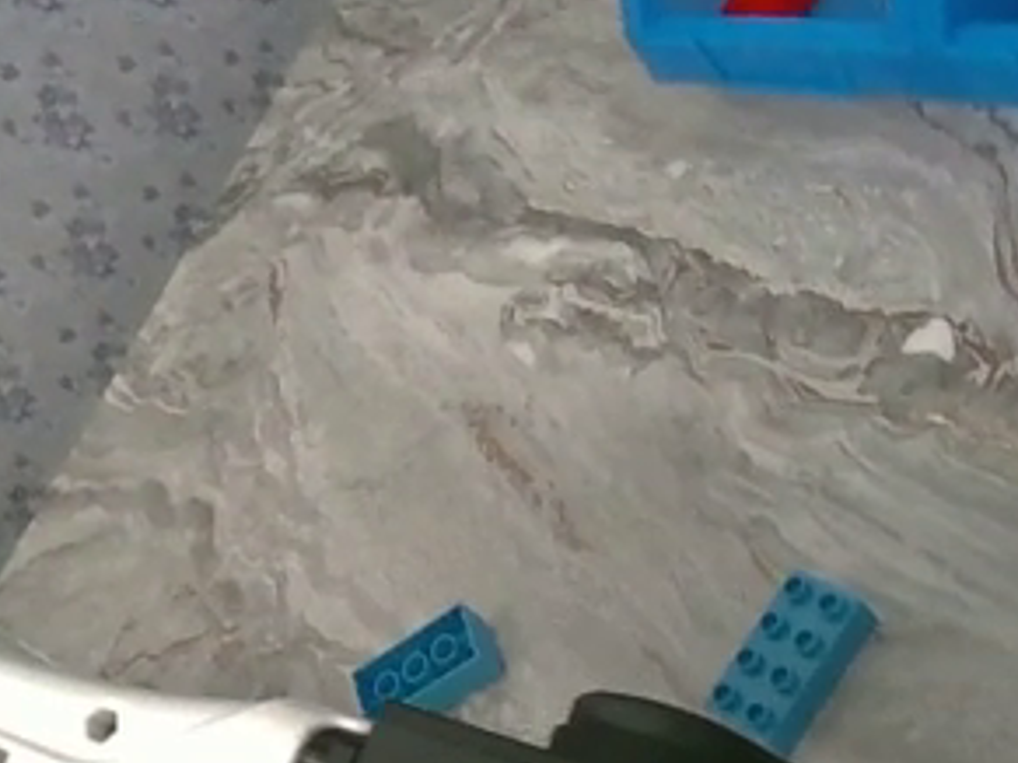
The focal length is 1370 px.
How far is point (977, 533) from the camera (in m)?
0.497
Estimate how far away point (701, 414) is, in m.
0.596
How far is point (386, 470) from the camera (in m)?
0.703
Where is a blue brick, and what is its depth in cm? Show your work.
Position in the image: (788, 666)
Opposite edges: (750, 632), (834, 688)
Size in pixels = √((834 - 750)² + (688 - 632)²) = 101 px
Actual size ≈ 3.6 cm
Distance = focal length · actual size / size in pixels = 1370 · 3.6 / 101 = 48.8 cm
